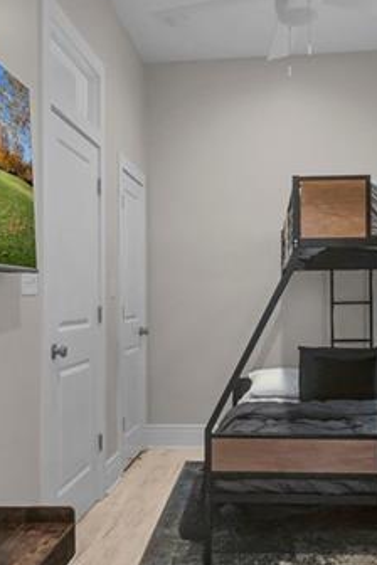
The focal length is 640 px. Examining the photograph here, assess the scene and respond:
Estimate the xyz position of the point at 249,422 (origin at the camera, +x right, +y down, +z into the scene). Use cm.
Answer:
(31, 71, 319)

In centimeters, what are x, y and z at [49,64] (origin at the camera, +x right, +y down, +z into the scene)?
(-61, -96, 290)

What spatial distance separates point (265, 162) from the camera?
4933 mm

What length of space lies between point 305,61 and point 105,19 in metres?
1.70

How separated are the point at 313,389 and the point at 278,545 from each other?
3.41 feet

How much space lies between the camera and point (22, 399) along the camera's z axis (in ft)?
8.27

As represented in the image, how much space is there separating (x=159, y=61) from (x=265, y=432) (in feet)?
11.0

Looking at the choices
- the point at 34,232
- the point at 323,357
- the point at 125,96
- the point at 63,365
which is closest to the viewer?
the point at 34,232

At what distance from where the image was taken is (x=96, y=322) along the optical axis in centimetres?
355

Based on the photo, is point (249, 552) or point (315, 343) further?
point (315, 343)

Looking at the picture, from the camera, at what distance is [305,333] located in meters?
4.78

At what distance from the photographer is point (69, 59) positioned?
330cm

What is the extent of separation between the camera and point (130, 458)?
4.42 meters

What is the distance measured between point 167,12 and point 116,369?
2.10 m

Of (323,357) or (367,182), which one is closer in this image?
(367,182)

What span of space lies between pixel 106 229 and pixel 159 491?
1565mm

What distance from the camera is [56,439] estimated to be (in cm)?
287

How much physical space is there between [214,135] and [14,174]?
3019 millimetres

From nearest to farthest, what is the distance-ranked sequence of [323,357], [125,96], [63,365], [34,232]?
[34,232]
[63,365]
[323,357]
[125,96]

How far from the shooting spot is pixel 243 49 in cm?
478

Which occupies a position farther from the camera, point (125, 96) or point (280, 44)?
point (125, 96)

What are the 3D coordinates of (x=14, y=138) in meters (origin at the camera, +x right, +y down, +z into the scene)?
(-0.59, -0.49, 2.22)

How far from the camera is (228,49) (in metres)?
4.78
